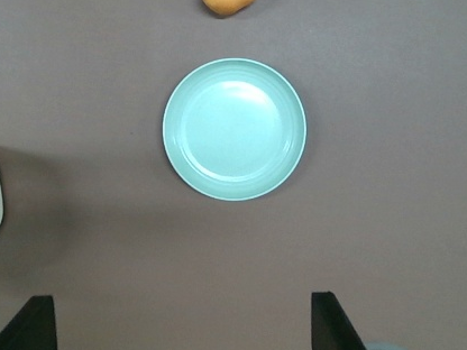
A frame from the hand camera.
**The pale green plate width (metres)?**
roughly 0.198 metres

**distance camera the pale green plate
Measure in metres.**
roughly 0.615 metres

